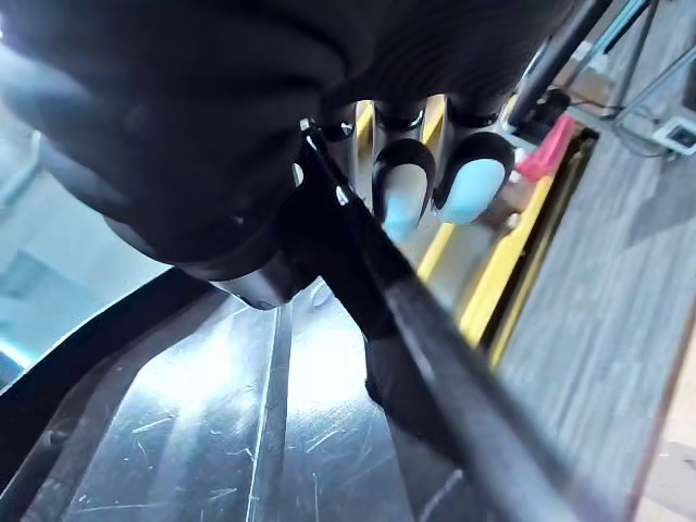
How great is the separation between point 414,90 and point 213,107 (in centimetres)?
5.4

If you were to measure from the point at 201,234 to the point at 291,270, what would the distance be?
2.8 cm

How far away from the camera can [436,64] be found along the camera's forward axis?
7.0cm

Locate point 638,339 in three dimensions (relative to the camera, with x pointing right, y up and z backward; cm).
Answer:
(88.0, -20.2, -97.1)

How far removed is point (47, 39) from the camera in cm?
3.9

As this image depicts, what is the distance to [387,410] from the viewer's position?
72 mm

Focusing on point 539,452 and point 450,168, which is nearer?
point 539,452

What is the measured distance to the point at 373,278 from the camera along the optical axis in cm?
7.4

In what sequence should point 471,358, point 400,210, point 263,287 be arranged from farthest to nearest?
point 400,210, point 263,287, point 471,358

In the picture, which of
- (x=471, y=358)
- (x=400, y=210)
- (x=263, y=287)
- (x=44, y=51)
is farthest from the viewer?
(x=400, y=210)

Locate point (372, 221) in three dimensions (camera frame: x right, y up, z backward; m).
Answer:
(0.008, 0.012, -0.077)

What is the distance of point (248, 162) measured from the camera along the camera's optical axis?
5.2 cm

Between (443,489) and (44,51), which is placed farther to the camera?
(443,489)

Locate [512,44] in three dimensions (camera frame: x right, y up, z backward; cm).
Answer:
(3.5, 4.6, -6.8)

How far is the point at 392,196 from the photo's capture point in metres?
0.105

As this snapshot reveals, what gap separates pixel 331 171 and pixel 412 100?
2.6cm

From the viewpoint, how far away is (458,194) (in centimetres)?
12.6

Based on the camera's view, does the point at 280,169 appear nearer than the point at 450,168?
Yes

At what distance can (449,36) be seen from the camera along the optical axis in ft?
0.208

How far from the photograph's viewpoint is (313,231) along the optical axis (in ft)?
0.263

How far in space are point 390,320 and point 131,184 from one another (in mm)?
52

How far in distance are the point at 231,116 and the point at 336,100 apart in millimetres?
37

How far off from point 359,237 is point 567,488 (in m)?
0.076
